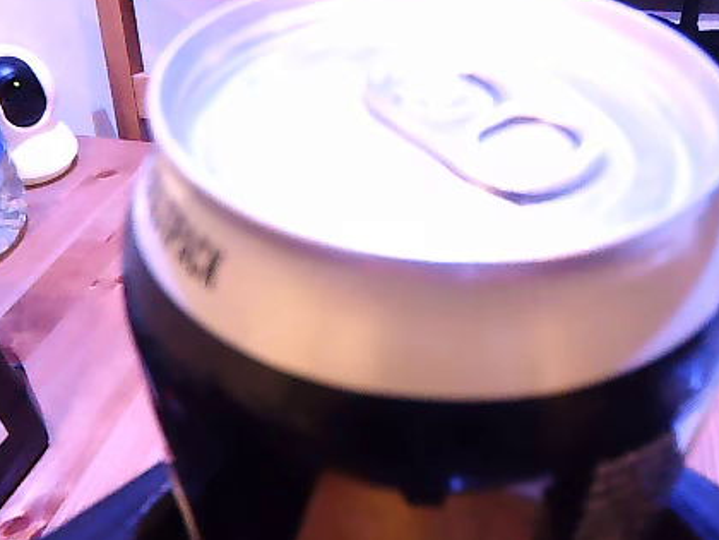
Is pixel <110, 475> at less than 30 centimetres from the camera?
Nope.
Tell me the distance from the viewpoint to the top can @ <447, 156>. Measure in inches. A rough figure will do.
3 inches.
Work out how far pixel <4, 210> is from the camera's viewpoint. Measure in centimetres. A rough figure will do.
64 centimetres.
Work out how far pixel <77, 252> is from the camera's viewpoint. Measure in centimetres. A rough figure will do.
64 centimetres.
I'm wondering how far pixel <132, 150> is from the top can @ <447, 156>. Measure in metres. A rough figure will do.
0.75 metres.
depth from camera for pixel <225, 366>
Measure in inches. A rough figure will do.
3 inches.
